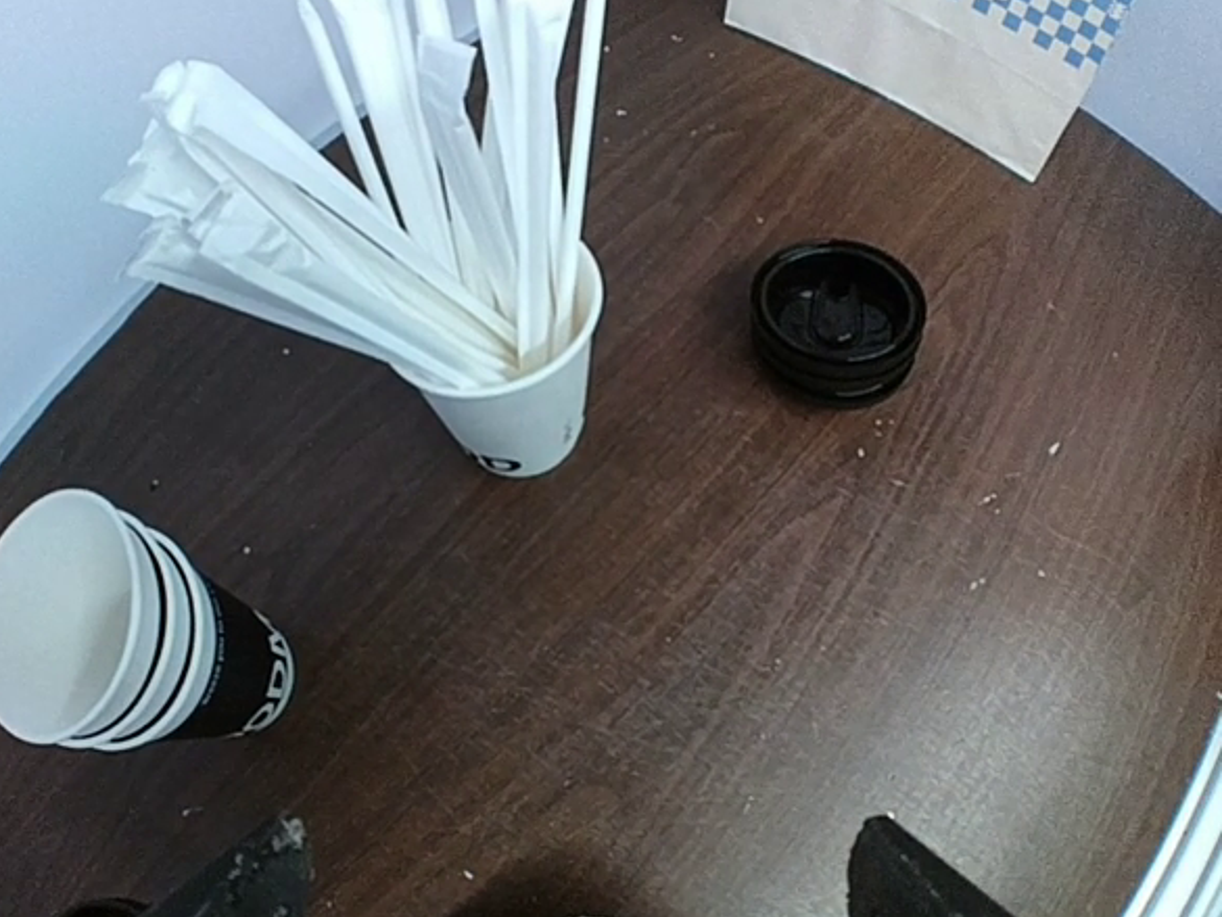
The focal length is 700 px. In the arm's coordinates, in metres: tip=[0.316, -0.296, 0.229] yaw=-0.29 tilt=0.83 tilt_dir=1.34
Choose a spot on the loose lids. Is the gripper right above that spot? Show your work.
Loose lids: pixel (838, 318)
Going straight down, the gripper lands at: (612, 808)
Error right in the picture ≈ 0.121 m
Error up in the picture ≈ 0.230 m
Picture right, in the arm's axes = (cos(yaw), sin(yaw)) = (cos(-0.29), sin(-0.29)) = (0.958, -0.286)
Picture up, in the arm's axes = (-sin(yaw), cos(yaw)) = (0.286, 0.958)
Move = error right × picture right + error up × picture up = 0.121 × (0.958, -0.286) + 0.230 × (0.286, 0.958) = (0.182, 0.186) m
Goal = tip + move = (0.316, -0.296) + (0.182, 0.186) = (0.498, -0.110) m
Length of the move = √(0.182² + 0.186²) = 0.260 m
Lined up (within 0.02 m)? 0.260 ≥ 0.02, so no
